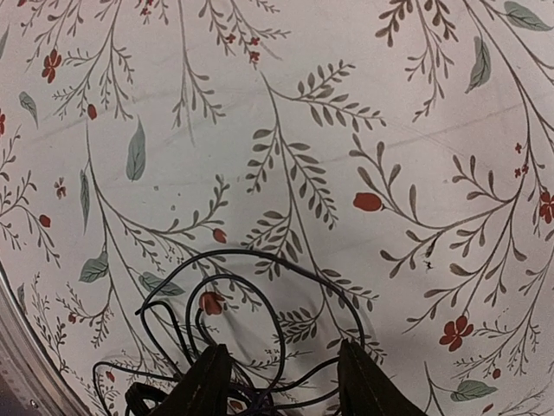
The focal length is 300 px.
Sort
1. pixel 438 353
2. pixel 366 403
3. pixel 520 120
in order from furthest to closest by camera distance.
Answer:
pixel 438 353 → pixel 520 120 → pixel 366 403

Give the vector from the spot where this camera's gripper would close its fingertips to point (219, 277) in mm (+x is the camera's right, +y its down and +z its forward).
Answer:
(-26, -22, 29)

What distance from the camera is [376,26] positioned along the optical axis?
0.319 feet

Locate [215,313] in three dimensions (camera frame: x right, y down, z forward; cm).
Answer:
(-2.8, 4.8, 12.5)

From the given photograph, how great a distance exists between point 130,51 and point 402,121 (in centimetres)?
12.1

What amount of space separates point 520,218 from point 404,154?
66mm

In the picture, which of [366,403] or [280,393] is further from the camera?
[280,393]

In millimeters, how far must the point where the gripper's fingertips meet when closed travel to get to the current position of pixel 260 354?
38

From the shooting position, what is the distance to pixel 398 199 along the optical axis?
4.24 inches

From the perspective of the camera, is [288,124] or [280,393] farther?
[280,393]

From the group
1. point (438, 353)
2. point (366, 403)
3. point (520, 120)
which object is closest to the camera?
point (366, 403)

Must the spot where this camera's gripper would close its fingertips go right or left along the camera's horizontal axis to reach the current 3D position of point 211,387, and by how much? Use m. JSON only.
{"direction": "left", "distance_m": 0.021}

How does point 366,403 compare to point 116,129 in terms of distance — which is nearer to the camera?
point 366,403

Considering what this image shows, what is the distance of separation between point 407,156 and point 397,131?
0.034ft

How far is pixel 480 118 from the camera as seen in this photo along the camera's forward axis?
98 millimetres

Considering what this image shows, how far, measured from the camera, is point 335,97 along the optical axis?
10.4 cm

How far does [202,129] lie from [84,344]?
151 mm

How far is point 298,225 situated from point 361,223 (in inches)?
0.97

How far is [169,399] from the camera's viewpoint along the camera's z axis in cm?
6.1

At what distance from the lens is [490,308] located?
0.359ft

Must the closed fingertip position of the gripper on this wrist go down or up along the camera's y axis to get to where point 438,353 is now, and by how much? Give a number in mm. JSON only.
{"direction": "down", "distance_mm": 19}

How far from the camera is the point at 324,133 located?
10.7 cm

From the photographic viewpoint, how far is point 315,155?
109mm

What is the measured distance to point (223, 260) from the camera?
0.395 feet

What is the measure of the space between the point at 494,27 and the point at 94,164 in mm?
195

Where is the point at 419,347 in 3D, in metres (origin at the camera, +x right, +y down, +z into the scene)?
(0.066, 0.066, 0.117)

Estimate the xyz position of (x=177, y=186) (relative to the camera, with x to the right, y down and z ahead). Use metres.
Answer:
(-0.042, -0.008, 0.118)
